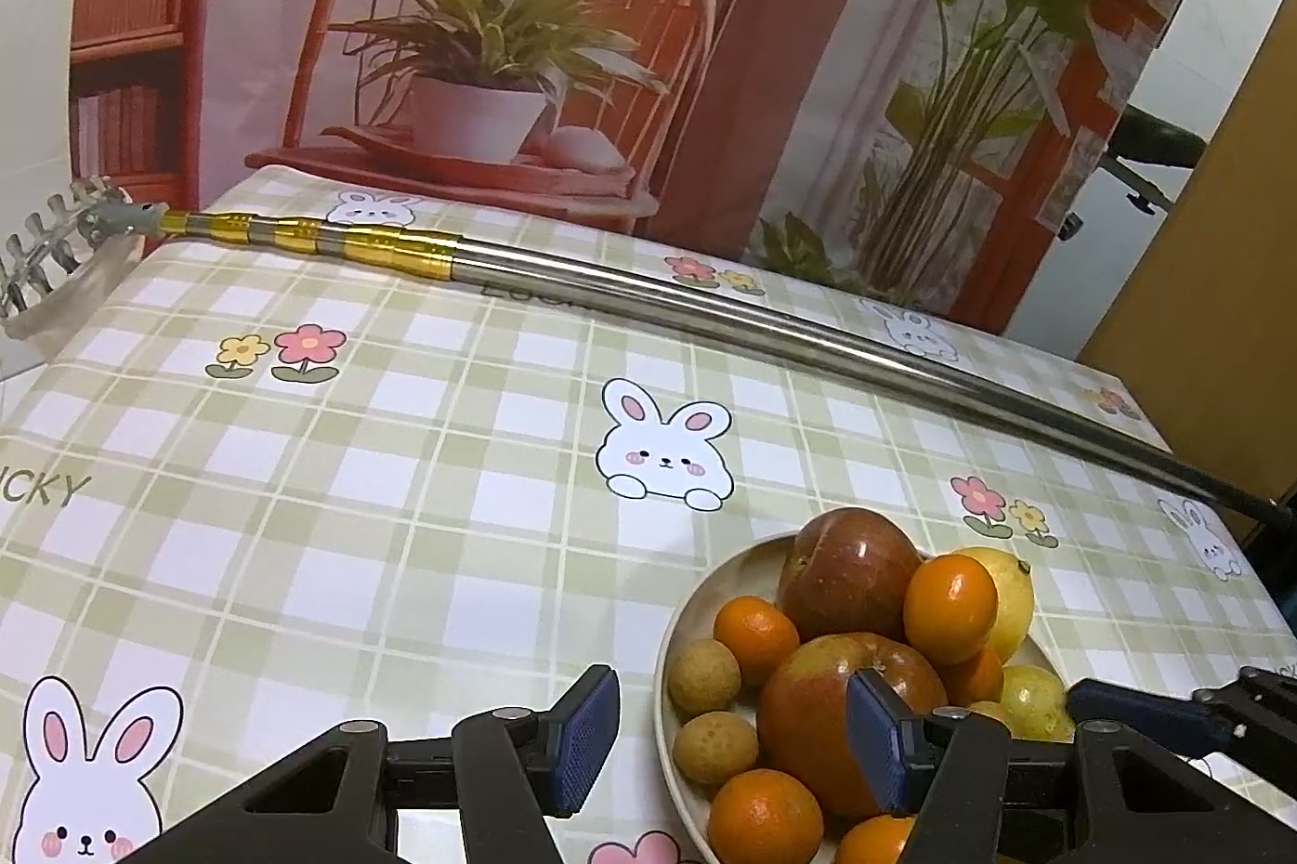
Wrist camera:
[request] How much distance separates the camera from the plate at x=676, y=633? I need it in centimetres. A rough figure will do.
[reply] Roughly 24 cm
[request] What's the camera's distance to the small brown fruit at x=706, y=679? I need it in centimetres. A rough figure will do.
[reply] Roughly 23 cm
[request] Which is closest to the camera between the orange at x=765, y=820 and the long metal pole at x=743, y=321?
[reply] The orange
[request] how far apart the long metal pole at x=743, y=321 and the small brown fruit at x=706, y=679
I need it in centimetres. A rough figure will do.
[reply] Roughly 27 cm
